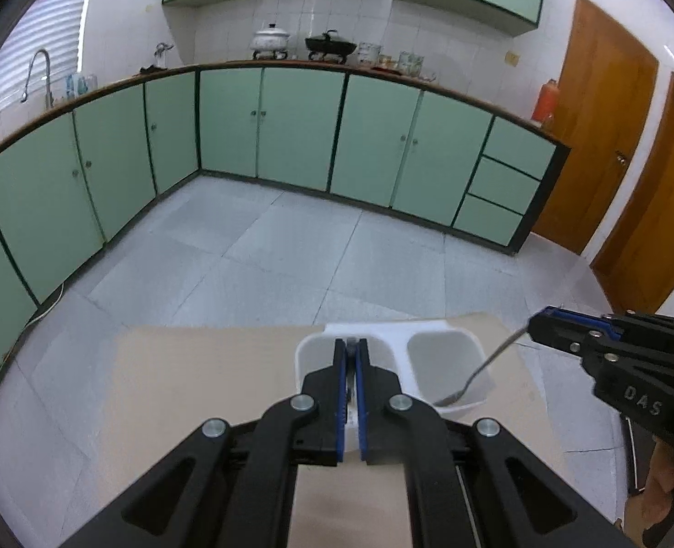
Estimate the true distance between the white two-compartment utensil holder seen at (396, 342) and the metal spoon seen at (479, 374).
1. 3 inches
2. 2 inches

1

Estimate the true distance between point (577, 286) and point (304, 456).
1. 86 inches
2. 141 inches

1

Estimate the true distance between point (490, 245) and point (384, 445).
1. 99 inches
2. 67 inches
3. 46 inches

2

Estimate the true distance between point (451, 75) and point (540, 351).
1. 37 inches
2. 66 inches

2

